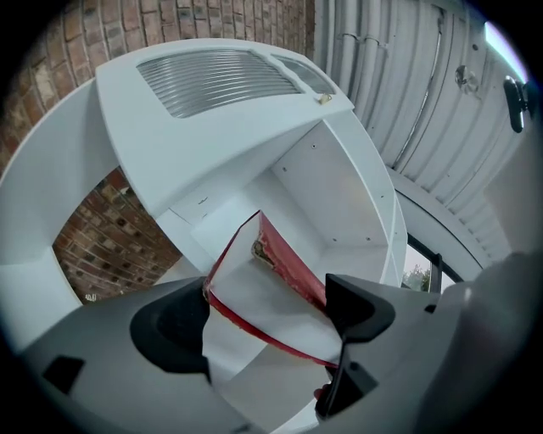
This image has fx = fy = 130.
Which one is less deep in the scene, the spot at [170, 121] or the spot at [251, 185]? The spot at [170, 121] is nearer.
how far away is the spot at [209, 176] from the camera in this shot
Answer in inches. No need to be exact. Around 4 inches.
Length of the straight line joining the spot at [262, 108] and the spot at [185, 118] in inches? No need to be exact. I get 4 inches.
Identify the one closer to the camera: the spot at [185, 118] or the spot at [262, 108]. The spot at [185, 118] is in front.
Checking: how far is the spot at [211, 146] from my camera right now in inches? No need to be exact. 4 inches, roughly.
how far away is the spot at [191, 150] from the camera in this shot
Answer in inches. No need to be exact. About 4 inches from the camera.
